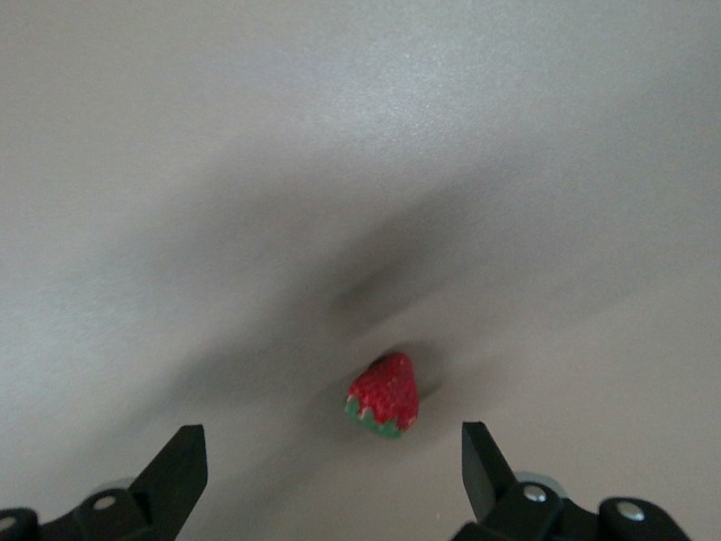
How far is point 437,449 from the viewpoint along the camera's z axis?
21.4cm

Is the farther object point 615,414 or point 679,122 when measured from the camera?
point 615,414

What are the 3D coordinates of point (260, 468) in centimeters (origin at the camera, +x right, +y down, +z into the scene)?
(-5.1, 9.8, 21.7)

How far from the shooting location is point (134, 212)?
0.611 ft

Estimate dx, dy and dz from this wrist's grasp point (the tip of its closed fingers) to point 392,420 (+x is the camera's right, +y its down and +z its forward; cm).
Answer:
(2.3, 0.2, 1.8)

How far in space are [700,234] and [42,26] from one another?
0.929ft

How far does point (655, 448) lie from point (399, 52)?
22.0 centimetres

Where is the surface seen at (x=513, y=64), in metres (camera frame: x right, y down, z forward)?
(0.059, -0.082, 0.171)

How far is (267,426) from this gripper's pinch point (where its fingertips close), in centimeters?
6.2

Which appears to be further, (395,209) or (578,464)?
(578,464)

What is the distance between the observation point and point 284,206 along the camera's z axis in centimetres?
18.6

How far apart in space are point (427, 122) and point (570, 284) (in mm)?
95

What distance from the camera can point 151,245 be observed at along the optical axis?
0.190 m

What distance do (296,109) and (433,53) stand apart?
5.8 cm

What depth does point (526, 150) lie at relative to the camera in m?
0.179

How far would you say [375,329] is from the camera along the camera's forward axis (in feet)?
0.654

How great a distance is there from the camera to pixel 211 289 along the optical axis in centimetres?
19.5

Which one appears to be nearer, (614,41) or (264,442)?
(614,41)

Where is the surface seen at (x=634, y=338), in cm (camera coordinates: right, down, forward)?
(12.5, 3.1, 19.9)

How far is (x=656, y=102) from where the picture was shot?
17.4cm

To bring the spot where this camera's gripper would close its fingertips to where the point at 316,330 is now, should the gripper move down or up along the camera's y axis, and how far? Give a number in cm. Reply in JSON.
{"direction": "up", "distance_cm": 3.3}

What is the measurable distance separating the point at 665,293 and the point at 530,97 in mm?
107

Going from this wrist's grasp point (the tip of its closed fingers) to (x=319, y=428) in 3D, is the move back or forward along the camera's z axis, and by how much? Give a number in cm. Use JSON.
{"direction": "forward", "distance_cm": 4.8}

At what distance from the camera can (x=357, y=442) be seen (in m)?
0.214

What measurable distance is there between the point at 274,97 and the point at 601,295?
0.165m
